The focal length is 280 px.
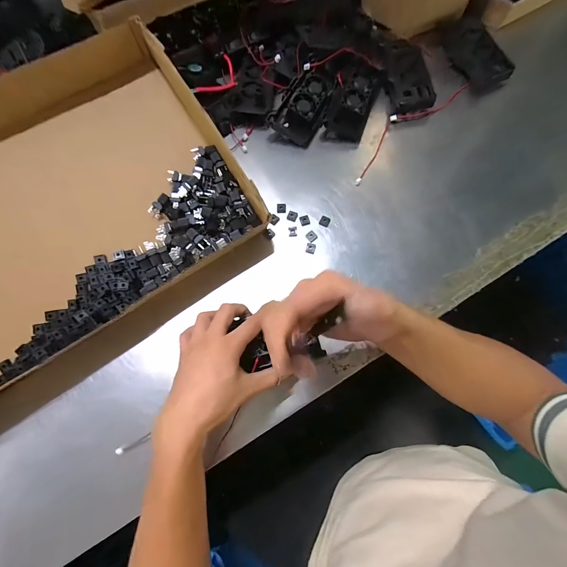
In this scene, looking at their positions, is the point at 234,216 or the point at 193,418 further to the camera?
the point at 234,216

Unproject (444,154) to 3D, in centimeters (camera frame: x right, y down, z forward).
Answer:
(26.5, -21.2, 45.5)

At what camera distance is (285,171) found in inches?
16.65

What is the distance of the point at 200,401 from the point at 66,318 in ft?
0.754

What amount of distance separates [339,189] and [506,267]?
24.6 cm

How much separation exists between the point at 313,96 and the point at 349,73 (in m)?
0.073

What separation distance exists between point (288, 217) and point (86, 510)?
1.594 ft

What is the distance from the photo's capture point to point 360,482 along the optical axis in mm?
394

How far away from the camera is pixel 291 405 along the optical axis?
34.0 cm

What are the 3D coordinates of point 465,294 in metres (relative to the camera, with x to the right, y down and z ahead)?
(0.234, 0.015, 0.356)

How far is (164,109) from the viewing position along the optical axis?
1.415 feet

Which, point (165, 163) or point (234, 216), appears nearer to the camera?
point (234, 216)

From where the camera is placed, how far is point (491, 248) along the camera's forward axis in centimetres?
37.6

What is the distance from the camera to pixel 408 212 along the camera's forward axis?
0.403m

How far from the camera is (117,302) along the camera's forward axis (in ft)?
1.175

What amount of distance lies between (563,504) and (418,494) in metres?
0.140

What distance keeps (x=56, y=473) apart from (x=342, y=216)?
51.5cm

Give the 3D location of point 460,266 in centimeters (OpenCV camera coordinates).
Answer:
(23.3, -2.2, 36.5)

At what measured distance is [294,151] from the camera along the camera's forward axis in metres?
0.435

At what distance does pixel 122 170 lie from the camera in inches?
19.24

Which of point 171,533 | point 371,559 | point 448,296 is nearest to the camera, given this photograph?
point 171,533

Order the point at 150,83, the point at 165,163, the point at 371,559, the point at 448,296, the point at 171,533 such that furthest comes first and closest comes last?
1. the point at 165,163
2. the point at 150,83
3. the point at 448,296
4. the point at 371,559
5. the point at 171,533
